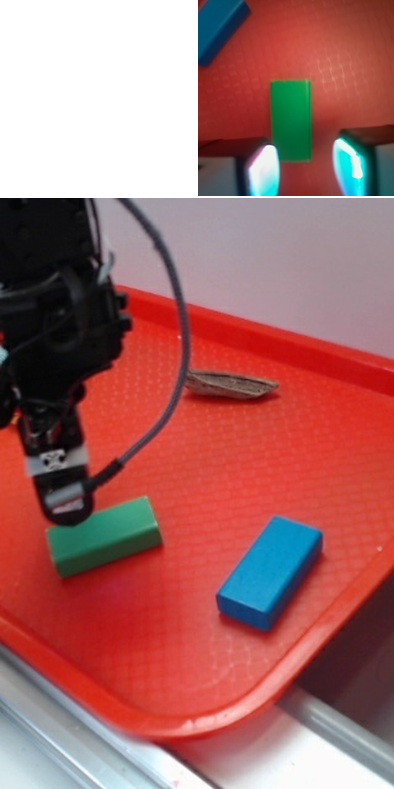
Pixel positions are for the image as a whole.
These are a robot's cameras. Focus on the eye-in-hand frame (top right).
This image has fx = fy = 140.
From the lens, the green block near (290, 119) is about four inches away.
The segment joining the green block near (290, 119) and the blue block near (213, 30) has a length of four inches.
